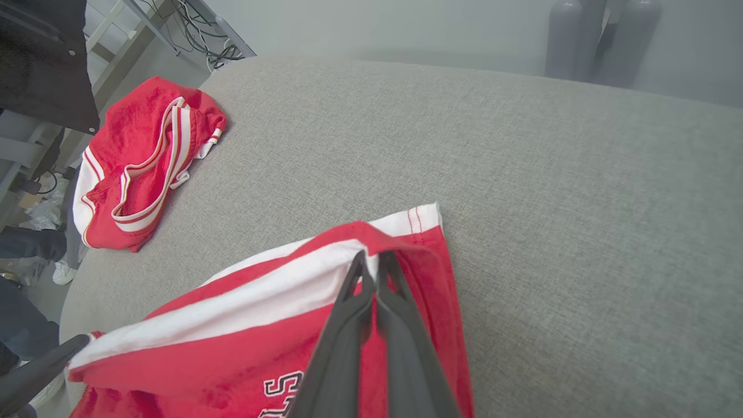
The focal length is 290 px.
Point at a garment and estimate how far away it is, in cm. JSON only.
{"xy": [137, 141], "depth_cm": 32.0}
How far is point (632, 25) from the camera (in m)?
0.31
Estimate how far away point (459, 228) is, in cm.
14.5
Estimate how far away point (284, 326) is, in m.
0.14
